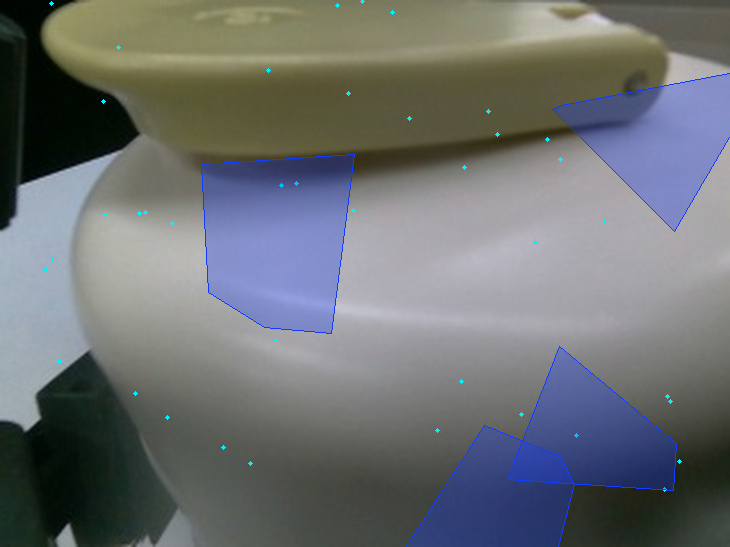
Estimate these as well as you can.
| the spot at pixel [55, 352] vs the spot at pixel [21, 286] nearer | The spot at pixel [55, 352] |
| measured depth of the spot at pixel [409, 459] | 2 in |
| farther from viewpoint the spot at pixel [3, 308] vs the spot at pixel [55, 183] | The spot at pixel [55, 183] |
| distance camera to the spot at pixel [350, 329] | 2 in |
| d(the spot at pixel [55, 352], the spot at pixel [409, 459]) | 8 in |
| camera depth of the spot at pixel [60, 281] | 10 in |
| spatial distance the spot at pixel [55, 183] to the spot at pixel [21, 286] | 5 in |
